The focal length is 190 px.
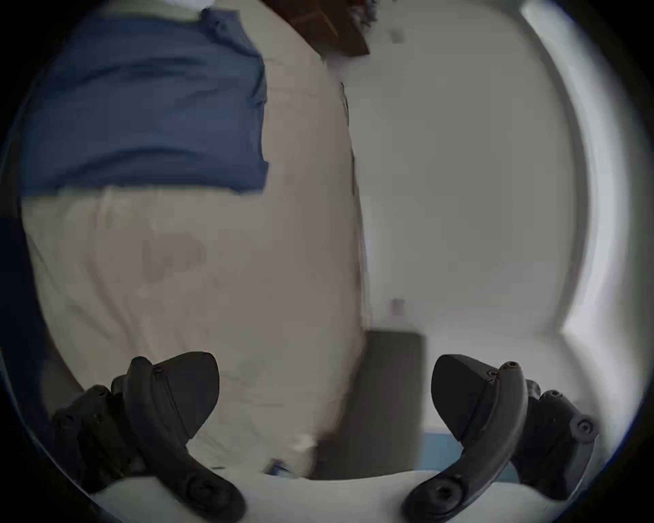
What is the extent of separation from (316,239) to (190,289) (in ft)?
1.49

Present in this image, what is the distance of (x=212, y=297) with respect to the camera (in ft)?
1.01

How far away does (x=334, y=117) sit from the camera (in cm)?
81.4

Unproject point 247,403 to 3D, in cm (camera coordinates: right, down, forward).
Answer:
(-18.2, 32.3, 33.9)

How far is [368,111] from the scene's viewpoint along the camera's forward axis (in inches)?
40.38

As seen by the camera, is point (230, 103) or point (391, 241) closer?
point (230, 103)

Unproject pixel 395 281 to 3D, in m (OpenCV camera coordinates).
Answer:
(0.518, 0.146, 1.416)

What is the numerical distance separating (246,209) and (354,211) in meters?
0.76

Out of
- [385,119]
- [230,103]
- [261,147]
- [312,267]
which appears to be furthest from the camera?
[385,119]

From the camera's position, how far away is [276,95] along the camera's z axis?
0.41 m

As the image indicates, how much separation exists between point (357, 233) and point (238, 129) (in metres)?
0.87

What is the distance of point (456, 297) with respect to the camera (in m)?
1.25

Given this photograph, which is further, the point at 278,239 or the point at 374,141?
the point at 374,141

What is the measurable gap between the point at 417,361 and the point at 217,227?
56.03 inches

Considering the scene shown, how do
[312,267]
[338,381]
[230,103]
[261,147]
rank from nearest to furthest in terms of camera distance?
1. [230,103]
2. [261,147]
3. [312,267]
4. [338,381]

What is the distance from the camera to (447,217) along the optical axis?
1.09m

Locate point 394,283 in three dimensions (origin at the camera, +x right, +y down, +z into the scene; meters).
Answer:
(0.515, 0.159, 1.421)

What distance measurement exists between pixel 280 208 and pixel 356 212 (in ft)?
2.20

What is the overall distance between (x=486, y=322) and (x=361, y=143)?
1.69 metres

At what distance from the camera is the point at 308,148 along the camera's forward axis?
0.59 m

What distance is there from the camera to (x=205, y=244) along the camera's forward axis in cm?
29.7

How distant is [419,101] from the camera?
870mm

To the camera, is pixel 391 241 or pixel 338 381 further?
pixel 391 241
